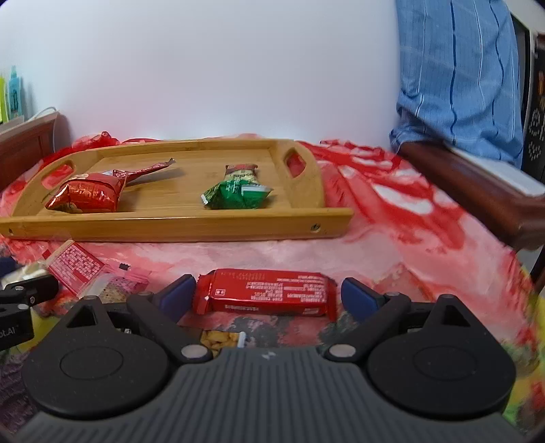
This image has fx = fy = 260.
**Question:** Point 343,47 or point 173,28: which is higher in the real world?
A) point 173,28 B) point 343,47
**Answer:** A

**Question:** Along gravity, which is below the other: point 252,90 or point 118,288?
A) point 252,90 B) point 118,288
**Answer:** B

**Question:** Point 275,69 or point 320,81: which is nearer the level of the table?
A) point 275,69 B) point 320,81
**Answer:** B

